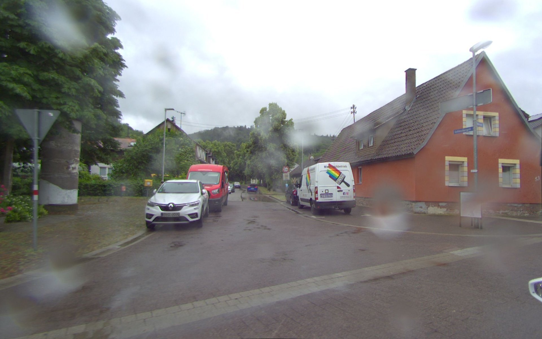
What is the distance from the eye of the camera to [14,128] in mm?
8152

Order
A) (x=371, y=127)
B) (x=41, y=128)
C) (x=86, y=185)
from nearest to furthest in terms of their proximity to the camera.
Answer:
(x=41, y=128) → (x=371, y=127) → (x=86, y=185)

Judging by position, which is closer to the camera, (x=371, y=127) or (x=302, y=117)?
(x=371, y=127)

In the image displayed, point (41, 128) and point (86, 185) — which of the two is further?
point (86, 185)

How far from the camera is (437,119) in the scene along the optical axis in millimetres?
13697

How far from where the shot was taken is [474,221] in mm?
9967

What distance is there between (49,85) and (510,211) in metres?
20.8

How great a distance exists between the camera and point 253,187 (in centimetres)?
4530

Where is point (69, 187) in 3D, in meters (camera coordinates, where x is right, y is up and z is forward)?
(-8.82, -0.66, 12.07)

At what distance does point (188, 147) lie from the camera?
36108 mm

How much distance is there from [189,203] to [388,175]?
11.4 meters

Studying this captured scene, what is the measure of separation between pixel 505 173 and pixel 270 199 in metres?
16.2

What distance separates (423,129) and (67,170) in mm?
16598

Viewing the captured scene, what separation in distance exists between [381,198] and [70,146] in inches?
629

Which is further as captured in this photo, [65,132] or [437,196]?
[437,196]

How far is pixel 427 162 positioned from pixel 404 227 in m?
5.65

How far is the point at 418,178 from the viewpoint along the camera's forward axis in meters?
13.5

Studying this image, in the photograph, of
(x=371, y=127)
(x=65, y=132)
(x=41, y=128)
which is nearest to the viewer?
(x=41, y=128)

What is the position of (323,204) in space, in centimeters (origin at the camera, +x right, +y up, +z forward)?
(239, -150, 1324)

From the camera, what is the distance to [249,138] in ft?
157

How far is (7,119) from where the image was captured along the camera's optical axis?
27.5 ft

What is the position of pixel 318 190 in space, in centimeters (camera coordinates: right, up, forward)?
(218, -88, 1332)

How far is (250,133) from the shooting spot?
47.2 meters
